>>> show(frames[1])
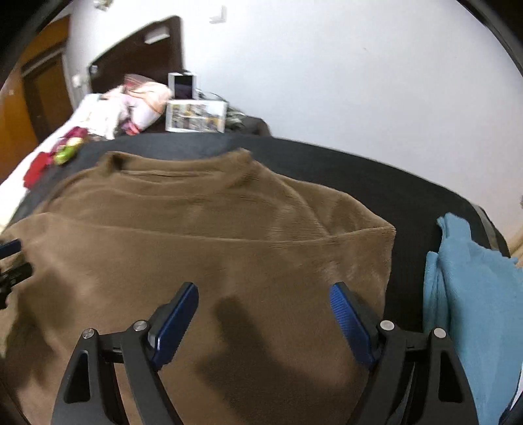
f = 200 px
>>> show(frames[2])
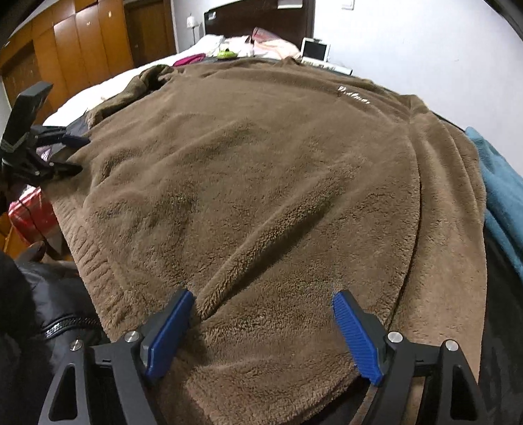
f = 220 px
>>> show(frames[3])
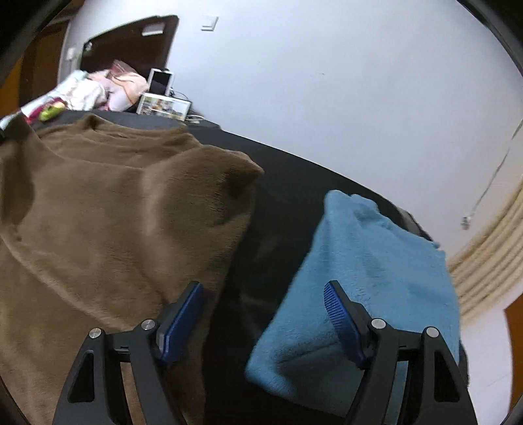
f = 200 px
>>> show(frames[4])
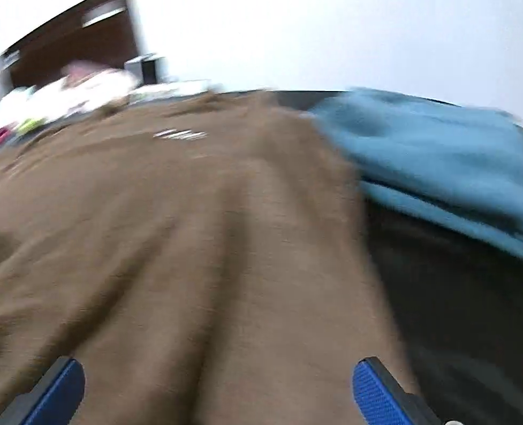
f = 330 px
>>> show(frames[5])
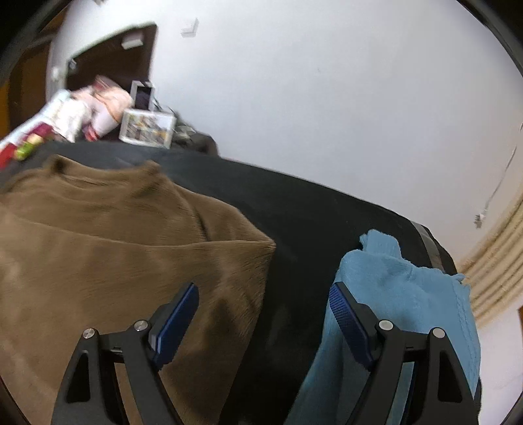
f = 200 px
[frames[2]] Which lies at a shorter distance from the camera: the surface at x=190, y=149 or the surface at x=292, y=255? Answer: surface at x=292, y=255
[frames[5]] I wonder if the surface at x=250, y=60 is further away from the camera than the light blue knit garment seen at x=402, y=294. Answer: Yep.
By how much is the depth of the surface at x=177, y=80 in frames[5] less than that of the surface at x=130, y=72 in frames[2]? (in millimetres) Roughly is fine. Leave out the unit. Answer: 725
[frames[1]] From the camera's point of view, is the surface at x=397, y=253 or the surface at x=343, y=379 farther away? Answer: surface at x=397, y=253
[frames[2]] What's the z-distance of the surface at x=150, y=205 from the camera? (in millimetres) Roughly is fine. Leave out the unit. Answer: 154
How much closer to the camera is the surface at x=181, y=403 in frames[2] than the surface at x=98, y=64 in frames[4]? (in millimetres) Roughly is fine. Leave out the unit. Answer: 1380
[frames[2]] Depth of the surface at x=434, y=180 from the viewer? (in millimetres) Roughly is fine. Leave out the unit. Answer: 150
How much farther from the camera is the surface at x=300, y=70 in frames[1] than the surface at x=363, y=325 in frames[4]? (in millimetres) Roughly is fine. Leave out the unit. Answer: 437
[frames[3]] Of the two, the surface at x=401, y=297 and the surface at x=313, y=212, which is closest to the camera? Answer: surface at x=401, y=297
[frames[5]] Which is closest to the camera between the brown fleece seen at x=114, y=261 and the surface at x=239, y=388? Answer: surface at x=239, y=388
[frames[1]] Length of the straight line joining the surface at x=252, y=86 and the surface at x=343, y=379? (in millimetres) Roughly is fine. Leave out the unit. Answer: 967
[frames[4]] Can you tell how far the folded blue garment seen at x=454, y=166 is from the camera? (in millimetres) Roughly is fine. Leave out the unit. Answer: 231
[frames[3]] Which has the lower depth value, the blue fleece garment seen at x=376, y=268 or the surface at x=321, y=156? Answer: blue fleece garment seen at x=376, y=268
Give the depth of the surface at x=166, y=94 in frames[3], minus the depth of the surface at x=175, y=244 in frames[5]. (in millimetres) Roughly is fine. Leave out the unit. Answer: 518
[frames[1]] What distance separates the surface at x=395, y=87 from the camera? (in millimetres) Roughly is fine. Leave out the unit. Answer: 455
